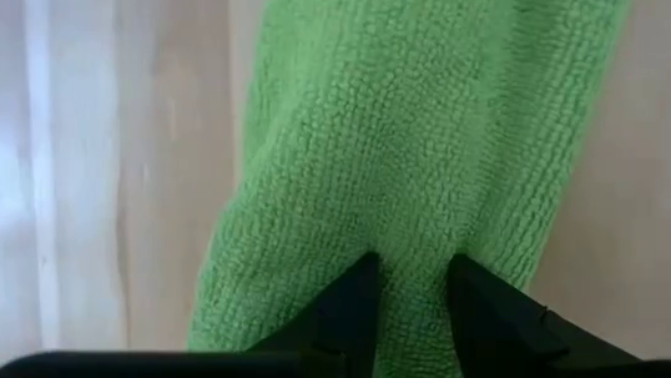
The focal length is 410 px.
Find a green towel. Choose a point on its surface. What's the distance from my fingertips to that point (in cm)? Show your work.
Where the fingertips would meet: at (417, 278), depth ≈ 11.0 cm
Green towel: at (424, 85), depth ≈ 10.1 cm
Ahead = object depth - fingertip depth = 10.1 - 11.0 = -0.9 cm
Right of the fingertips ≈ 0.1 cm
Down from the fingertips ≈ -5.0 cm
Total distance = sqrt(ahead^2 + right^2 + down^2) = sqrt((-0.9)^2 + 0.1^2 + (-5.0)^2) = 5.1 cm
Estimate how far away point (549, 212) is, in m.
0.098
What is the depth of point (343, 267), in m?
0.109
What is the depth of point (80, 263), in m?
0.146
